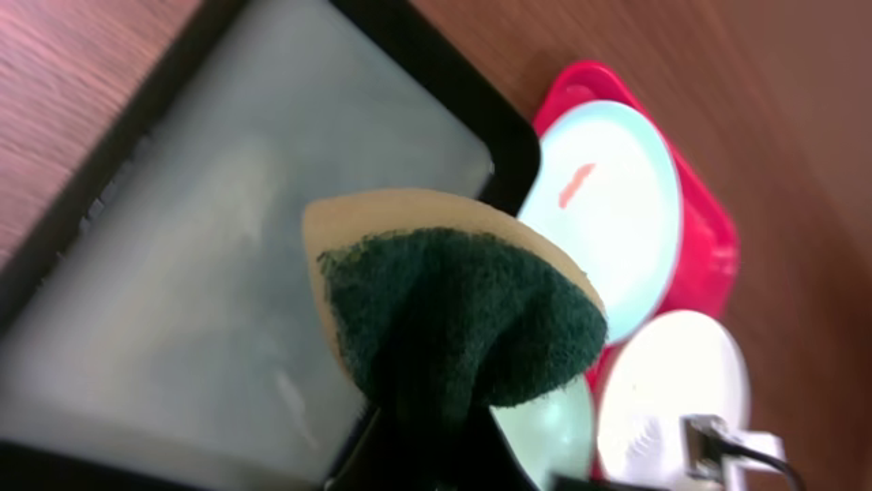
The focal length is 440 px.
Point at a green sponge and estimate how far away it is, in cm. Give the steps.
Position in the image: (470, 329)
Opposite edges: (346, 363), (553, 267)
Size in the image = sqrt((553 - 346)^2 + (363 - 267)^2) = 228 px
Real size ≈ 4.1 cm
Depth = focal length * real size / size in the image = 440 * 4.1 / 228 = 7.9 cm
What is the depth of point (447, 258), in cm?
7.6
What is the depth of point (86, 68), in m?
0.189
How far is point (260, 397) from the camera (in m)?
0.237
